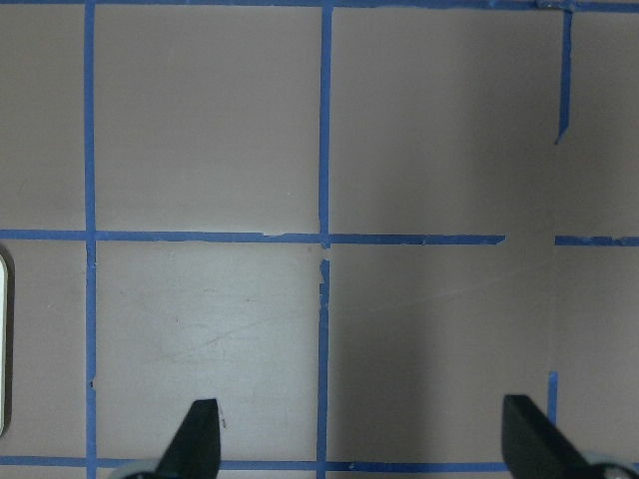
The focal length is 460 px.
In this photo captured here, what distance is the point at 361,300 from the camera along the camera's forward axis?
48.1cm

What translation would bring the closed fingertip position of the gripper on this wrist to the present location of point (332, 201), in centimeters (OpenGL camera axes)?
(-0.1, 9.9, -31.6)

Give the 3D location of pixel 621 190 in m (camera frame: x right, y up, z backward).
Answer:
(0.308, 0.053, -0.476)

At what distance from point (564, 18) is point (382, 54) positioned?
0.619 feet

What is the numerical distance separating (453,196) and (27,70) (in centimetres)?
45.5

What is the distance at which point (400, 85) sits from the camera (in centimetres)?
47.2

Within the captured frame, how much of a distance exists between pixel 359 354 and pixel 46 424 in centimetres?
33.8

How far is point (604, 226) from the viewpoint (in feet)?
1.56

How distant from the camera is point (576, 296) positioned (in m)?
0.48

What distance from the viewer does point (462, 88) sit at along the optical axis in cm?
47.2

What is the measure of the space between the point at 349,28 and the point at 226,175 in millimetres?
195

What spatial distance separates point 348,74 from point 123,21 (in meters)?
0.23

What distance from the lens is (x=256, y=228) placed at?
0.48 metres

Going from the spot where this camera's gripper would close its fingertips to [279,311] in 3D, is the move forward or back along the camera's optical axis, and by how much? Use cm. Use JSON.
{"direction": "forward", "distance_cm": 32.1}

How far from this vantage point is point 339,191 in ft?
1.56

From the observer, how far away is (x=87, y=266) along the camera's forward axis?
479mm

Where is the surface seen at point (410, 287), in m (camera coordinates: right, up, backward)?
(0.092, -0.048, -0.480)

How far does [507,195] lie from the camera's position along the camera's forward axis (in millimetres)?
476

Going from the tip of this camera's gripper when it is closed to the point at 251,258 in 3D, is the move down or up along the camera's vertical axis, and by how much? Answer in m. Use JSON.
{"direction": "up", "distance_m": 0.039}

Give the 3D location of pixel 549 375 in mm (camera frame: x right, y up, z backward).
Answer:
(237, -140, -483)

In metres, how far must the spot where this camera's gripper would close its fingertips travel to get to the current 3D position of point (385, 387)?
0.34

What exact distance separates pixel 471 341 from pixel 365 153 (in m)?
0.22
